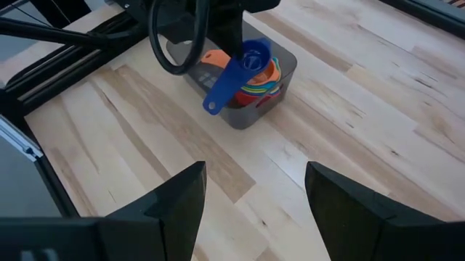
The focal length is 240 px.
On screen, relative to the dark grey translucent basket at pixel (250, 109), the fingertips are lower.
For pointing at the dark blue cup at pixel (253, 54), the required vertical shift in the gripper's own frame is up.
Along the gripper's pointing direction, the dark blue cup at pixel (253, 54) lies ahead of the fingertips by 26.6 cm.
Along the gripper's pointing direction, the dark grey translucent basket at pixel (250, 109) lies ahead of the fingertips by 26.1 cm.
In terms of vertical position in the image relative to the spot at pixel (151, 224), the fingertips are further up.
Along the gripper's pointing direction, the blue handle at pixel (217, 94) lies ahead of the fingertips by 24.5 cm.
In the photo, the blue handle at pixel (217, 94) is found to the left of the gripper.
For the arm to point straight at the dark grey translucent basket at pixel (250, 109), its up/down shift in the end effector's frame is 4.4 cm down.
